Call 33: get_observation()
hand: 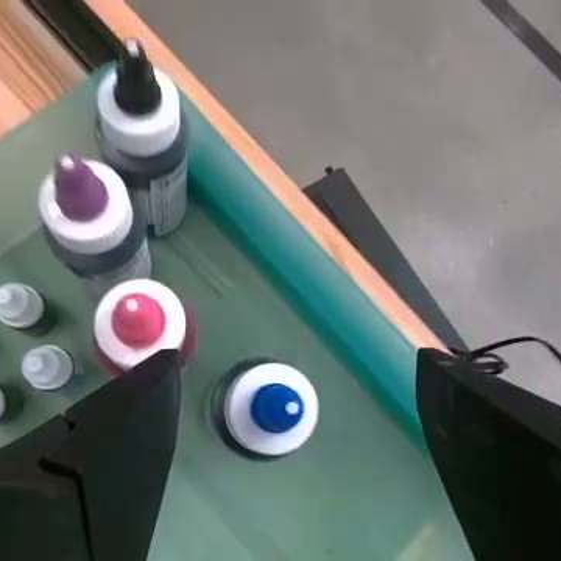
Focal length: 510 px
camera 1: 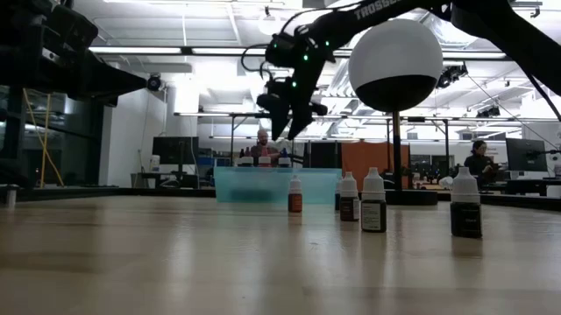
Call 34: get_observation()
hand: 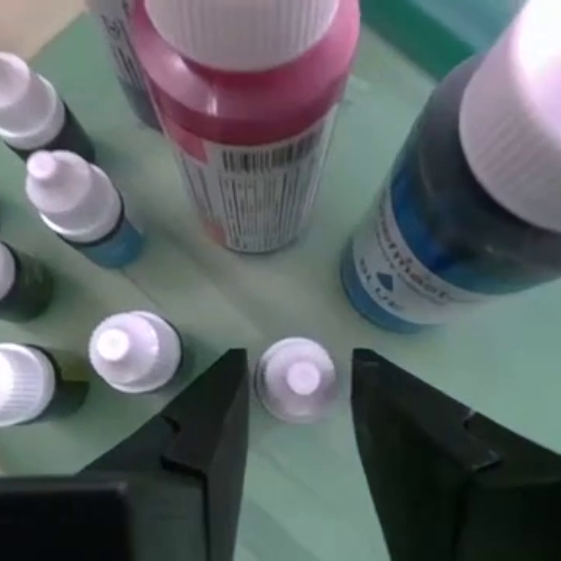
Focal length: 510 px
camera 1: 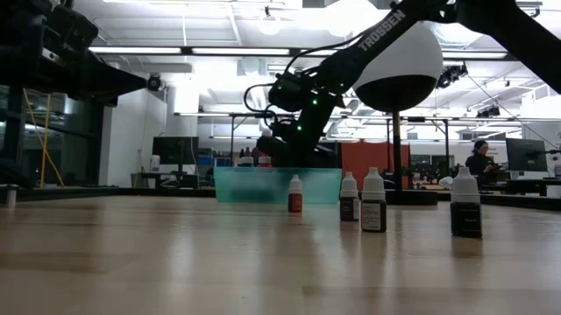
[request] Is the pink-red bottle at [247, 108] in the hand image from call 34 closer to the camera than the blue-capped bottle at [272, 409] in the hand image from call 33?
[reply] Yes.
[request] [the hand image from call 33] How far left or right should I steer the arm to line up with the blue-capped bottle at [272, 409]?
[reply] Left: 0.6 centimetres.
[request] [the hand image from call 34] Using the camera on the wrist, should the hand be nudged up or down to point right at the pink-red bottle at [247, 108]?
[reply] Up.
